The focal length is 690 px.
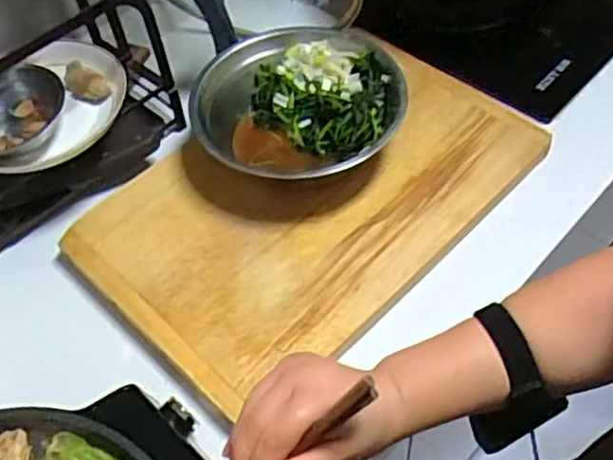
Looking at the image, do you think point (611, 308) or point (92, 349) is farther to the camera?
point (92, 349)

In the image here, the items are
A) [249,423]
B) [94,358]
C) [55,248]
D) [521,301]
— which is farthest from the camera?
[55,248]

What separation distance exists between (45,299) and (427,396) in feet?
1.51

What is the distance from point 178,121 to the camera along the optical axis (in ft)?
2.86

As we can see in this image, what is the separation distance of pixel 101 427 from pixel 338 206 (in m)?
0.33

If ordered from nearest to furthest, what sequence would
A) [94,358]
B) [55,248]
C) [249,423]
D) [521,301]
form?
[249,423] → [521,301] → [94,358] → [55,248]

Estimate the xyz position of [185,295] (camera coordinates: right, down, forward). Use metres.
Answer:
(-0.121, 0.065, 0.695)

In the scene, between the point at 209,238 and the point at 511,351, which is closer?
the point at 511,351

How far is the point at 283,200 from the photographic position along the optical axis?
2.573 ft

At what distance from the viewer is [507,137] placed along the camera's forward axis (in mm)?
796

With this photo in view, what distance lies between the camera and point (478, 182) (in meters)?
0.76

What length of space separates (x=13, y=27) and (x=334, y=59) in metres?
0.42

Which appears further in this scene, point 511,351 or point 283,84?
point 283,84

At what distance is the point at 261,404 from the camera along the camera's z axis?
0.42 m

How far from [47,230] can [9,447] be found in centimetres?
27.8

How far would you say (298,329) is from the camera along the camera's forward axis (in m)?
0.66

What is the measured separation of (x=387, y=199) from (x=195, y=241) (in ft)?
0.69

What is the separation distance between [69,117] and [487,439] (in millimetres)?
573

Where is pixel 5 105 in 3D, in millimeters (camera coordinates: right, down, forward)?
(-332, -137, 765)

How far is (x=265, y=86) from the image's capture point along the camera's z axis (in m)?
0.84

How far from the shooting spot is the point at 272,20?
3.273ft

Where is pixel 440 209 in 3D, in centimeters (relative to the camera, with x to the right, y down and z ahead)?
(14.4, -2.3, 74.3)

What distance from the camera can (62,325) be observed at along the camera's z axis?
2.360ft
